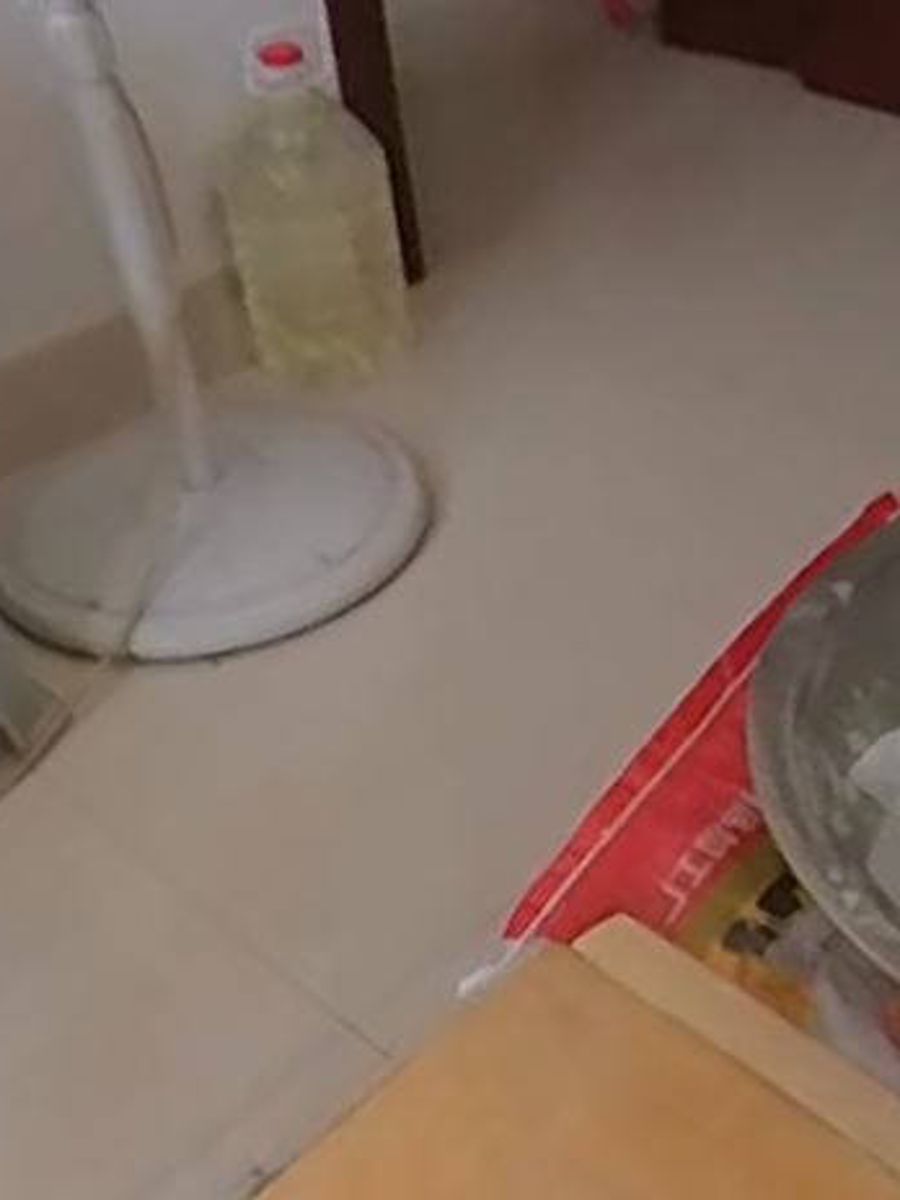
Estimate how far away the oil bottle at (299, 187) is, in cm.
170.0
